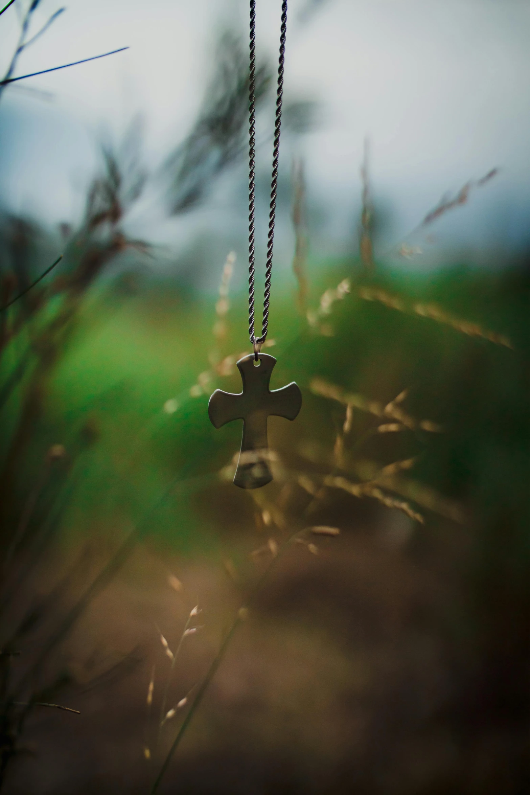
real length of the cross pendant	4 cm
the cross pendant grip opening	3 cm
